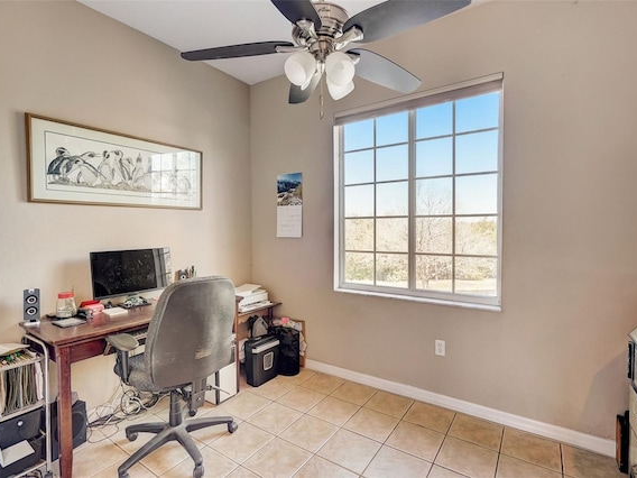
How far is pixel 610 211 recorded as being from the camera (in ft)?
5.64

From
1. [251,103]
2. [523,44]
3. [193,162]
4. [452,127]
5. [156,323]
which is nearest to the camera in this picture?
[156,323]

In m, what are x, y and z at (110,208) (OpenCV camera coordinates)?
(-1.47, -0.22, 2.29)

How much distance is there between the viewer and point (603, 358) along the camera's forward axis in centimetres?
176

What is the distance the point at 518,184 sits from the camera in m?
1.97

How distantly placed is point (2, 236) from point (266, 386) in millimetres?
2005

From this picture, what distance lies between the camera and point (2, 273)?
73.0 inches

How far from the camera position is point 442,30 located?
2.20 metres

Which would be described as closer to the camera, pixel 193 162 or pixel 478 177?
pixel 478 177

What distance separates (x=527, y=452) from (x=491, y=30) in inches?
102

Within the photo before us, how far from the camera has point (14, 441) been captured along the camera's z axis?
1.65m

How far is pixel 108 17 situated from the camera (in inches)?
88.1

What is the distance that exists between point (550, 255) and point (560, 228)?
0.17 metres

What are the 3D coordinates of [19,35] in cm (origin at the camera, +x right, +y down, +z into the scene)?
(-172, -117, 188)

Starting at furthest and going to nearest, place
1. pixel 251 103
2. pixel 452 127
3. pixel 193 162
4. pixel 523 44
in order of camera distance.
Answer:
pixel 251 103, pixel 193 162, pixel 452 127, pixel 523 44

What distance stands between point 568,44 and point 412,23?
1.29m

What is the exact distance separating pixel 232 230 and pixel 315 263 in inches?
36.6

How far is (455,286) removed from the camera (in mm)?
2288

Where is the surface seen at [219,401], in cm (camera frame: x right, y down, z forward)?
(-74, 121, 240)

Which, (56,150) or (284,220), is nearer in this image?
(56,150)

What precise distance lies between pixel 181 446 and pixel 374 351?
1.48m

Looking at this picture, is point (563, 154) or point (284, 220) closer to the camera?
point (563, 154)

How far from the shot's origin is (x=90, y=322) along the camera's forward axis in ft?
6.27
